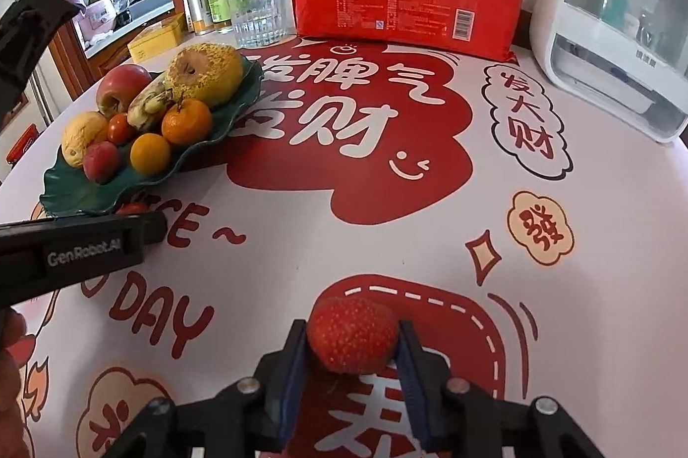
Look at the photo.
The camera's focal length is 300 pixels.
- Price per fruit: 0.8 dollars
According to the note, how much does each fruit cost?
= 0.8 dollars
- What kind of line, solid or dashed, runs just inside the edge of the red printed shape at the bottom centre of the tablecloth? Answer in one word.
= Dashed
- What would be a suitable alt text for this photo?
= A gripper holds a bumpy red fruit above a white tablecloth with red Chinese lettering, near a green plate of assorted fruit.
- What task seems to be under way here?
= Moving fruit with a gripper
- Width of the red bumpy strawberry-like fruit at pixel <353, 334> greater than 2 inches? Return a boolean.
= False
